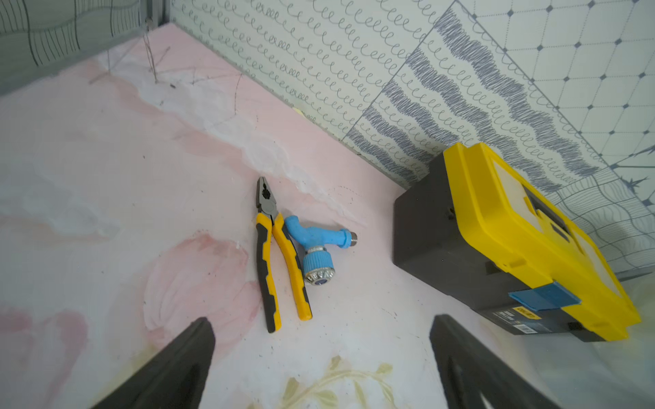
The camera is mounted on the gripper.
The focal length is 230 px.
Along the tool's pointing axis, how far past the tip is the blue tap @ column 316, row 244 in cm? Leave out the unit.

17.7

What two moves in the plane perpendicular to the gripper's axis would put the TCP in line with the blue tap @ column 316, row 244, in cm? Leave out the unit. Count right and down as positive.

[-1.0, 9.3]

